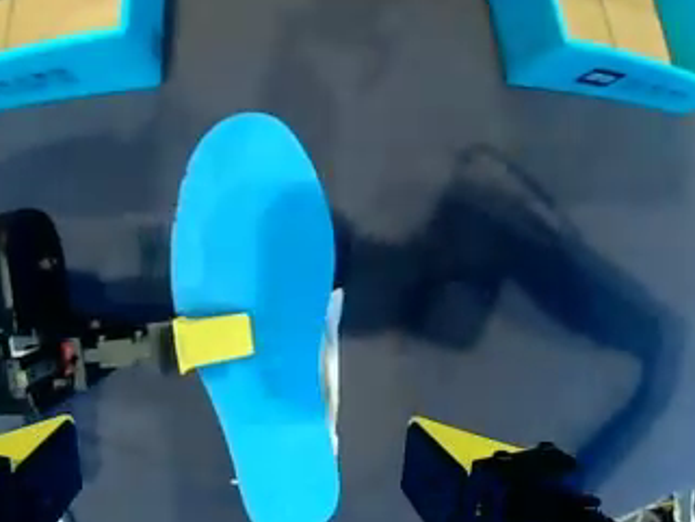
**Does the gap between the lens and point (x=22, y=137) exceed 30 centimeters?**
yep

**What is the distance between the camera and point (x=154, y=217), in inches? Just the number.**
17.9

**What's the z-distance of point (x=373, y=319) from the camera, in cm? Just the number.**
49.9

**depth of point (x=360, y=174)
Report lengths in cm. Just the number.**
49.0

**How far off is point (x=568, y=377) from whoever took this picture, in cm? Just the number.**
54.8

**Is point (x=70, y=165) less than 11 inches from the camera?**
nope

